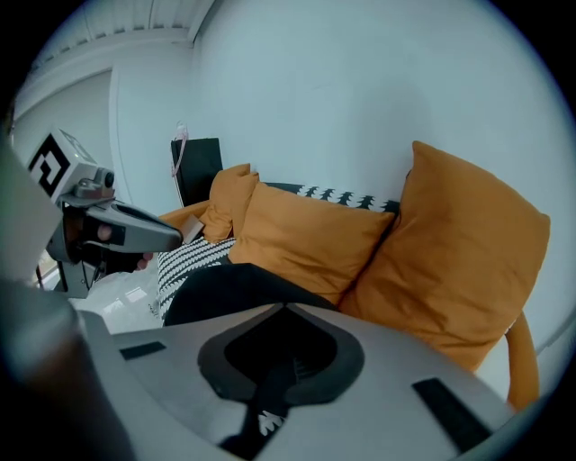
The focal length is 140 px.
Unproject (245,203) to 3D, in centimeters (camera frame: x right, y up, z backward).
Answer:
(-19.0, 14.1, -58.4)

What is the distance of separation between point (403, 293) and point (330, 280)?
0.518ft

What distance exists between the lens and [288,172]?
1.816 ft

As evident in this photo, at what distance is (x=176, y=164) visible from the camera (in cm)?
76.1

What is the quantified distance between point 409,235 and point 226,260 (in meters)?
0.604

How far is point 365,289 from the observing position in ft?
0.796

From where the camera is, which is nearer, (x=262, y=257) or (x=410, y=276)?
(x=410, y=276)

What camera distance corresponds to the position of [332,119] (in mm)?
338

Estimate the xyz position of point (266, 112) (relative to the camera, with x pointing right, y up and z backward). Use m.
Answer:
(-0.095, 0.555, -0.495)

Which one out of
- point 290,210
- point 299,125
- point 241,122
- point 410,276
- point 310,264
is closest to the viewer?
point 410,276

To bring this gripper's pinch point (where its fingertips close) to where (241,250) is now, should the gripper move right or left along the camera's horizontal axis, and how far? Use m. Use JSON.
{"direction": "left", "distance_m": 0.160}

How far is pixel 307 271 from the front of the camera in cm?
32.9

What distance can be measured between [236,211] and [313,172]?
400mm

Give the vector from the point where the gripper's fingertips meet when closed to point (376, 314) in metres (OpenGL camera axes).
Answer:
(0.165, -0.090, -0.090)

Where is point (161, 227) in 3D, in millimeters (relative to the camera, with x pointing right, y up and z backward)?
(-133, 8, -113)

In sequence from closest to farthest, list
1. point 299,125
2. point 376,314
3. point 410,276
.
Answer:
point 410,276 → point 376,314 → point 299,125

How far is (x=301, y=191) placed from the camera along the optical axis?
1.605 feet

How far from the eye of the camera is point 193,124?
107.8 centimetres

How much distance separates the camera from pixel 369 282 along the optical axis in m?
0.244

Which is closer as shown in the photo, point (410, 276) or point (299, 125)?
point (410, 276)

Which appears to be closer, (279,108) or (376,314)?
(376,314)

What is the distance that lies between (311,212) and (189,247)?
0.692 m

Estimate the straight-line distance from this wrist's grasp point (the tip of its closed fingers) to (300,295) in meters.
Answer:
0.086

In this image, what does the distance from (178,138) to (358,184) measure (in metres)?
1.259

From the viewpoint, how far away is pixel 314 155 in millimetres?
437

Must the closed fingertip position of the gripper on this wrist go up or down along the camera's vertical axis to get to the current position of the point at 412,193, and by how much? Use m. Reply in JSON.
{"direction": "up", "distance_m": 0.133}

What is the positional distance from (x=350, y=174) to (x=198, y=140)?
3.635 ft
